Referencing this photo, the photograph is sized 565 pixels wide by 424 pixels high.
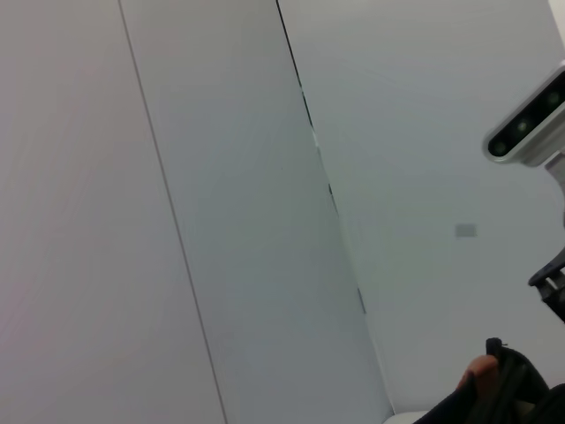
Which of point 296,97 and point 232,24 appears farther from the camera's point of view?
point 296,97

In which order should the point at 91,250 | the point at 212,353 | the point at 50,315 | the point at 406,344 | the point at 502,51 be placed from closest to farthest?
the point at 50,315 → the point at 91,250 → the point at 212,353 → the point at 502,51 → the point at 406,344

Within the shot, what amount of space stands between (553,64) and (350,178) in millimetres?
348

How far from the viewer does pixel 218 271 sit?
2.097ft

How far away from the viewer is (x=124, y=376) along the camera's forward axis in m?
0.489

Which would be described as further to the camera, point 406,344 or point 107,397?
point 406,344

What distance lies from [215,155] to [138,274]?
222 millimetres

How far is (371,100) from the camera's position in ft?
2.984

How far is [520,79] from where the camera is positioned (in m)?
0.793

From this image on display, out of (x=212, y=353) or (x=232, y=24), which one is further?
(x=232, y=24)

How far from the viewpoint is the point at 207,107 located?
0.715m

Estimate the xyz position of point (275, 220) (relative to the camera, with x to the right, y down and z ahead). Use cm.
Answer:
(-0.1, 0.8, 78.0)

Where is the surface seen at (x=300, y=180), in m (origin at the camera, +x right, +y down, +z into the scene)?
(0.039, -0.056, 0.877)

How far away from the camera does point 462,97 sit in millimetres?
836

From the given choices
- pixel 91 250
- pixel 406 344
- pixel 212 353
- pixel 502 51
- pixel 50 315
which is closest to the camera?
pixel 50 315

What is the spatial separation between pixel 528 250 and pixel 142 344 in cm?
58.1

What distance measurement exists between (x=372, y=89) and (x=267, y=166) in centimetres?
24.7

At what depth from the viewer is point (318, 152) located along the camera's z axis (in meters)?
0.963

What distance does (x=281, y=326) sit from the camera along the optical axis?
71.8 cm

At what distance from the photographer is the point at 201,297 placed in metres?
0.603

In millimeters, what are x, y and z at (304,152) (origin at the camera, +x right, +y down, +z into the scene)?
(47, -107, 918)

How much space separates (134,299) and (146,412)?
103 millimetres

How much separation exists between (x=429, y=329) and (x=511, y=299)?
0.451 feet
